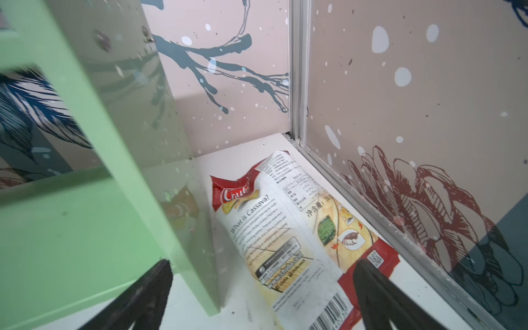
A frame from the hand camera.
[request] teleop check: sideways distance from claw to the red-and-white printed snack bag at x=285, y=228 (millimeters)? Reply in plain English.
[reply] Seen from the wrist camera, the red-and-white printed snack bag at x=285, y=228 is offset from the fingertips by 32 millimeters to the right.
[request] Looking down the gripper's axis, how far ahead of the tips is the red-and-white printed snack bag at x=285, y=228 (millimeters)? Reply in plain English.
[reply] The remaining forward travel before the fingers are even with the red-and-white printed snack bag at x=285, y=228 is 119 millimeters.
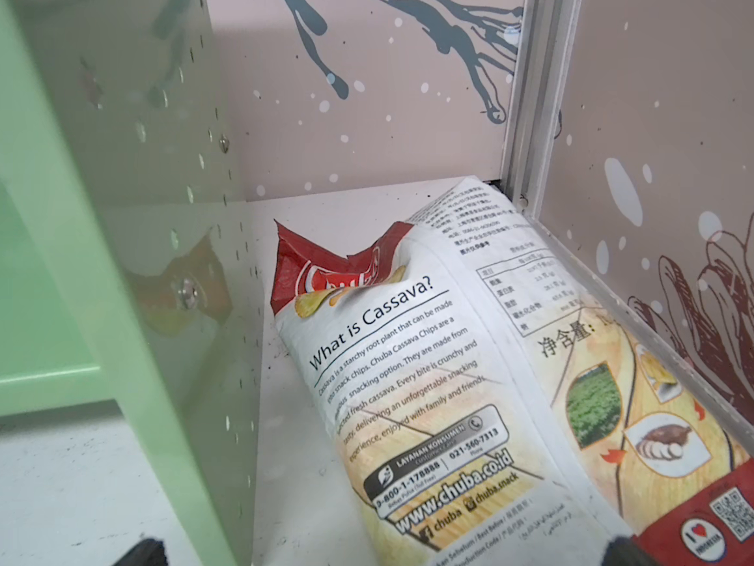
[request] teleop check: sideways distance from claw to the snack bag at x=473, y=398 (millimeters)? Reply in plain English.
[reply] Seen from the wrist camera, the snack bag at x=473, y=398 is offset from the fingertips by 40 millimeters to the right.
[request] Looking down the gripper's axis, how far ahead of the tips is the snack bag at x=473, y=398 (millimeters)? Reply in plain English.
[reply] The remaining forward travel before the fingers are even with the snack bag at x=473, y=398 is 92 millimeters.
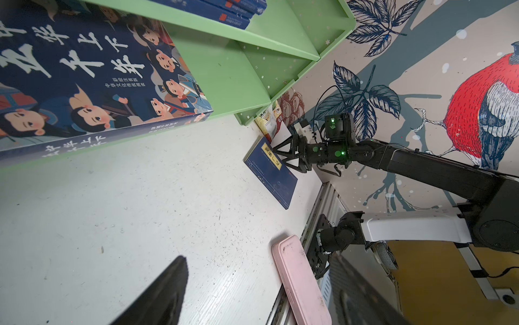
[request] teleop check: sideways distance from claw to the pink flat tray at x=300, y=281 (millimeters)? Reply in plain English.
[reply] Seen from the wrist camera, the pink flat tray at x=300, y=281 is offset from the fingertips by 99 millimeters to the right.
[request] Looking down the gripper's axis, how far ahead of the tips is the pink flat tray at x=300, y=281 (millimeters)? Reply in plain English.
[reply] The remaining forward travel before the fingers are even with the pink flat tray at x=300, y=281 is 194 millimeters.
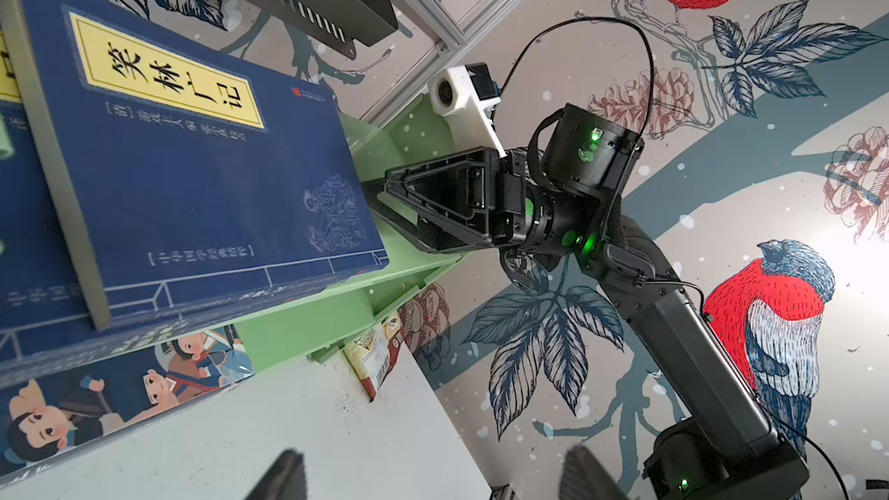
[request] teleop check: sideways distance from claw to the books at x=188, y=152 (millimeters)? Reply in plain English.
[reply] Seen from the wrist camera, the books at x=188, y=152 is offset from the fingertips by 109 millimeters to the left.
[request] Looking down the gripper's axis, how far ahead of the tips is the books at x=188, y=152 (millimeters)? Reply in plain English.
[reply] The remaining forward travel before the fingers are even with the books at x=188, y=152 is 130 millimeters.
